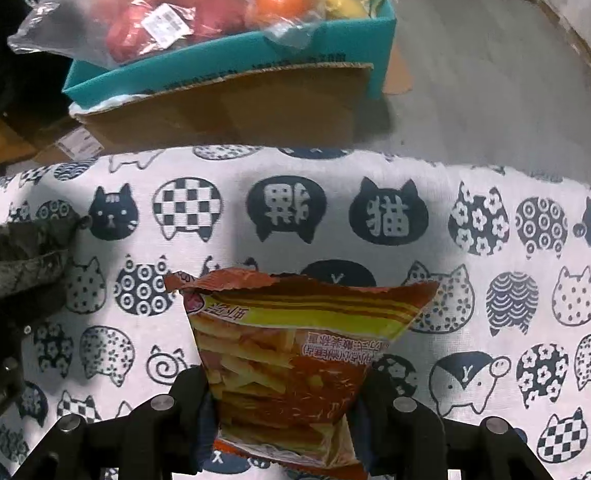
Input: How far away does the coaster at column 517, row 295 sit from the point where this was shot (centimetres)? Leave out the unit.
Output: Not in this picture.
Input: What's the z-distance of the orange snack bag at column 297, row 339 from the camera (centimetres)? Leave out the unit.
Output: 7.9
